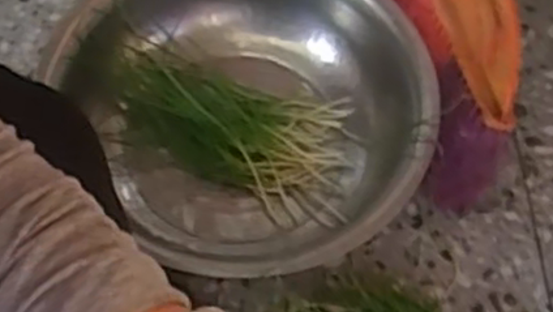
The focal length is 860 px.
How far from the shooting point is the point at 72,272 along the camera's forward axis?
267 mm

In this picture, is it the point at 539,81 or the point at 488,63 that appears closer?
the point at 488,63

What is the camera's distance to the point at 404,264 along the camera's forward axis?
0.776 m

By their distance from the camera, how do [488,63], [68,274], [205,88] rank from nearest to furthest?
1. [68,274]
2. [488,63]
3. [205,88]

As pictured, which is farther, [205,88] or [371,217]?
[205,88]

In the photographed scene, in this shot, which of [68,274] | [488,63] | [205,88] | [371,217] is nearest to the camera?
[68,274]

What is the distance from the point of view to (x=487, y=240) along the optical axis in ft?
2.575

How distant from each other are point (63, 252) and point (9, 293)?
0.067ft

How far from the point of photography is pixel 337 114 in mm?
828

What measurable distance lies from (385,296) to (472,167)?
0.141m

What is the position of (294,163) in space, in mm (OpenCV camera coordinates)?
(16, 7, 795)

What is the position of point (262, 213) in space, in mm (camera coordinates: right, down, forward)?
(-13, 53, 793)

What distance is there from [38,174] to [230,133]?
1.676ft

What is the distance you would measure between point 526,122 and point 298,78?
0.221 meters

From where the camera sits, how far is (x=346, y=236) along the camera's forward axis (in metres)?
0.673

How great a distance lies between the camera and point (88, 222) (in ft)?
0.944

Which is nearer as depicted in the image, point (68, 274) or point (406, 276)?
point (68, 274)

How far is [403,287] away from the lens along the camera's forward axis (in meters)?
0.755

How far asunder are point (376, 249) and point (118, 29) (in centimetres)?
31.3

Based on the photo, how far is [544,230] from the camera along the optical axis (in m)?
0.793

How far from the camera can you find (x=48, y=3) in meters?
0.888

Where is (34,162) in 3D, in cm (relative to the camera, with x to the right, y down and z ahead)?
(-8.6, 0.2, 30.1)

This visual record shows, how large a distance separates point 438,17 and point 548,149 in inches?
6.58
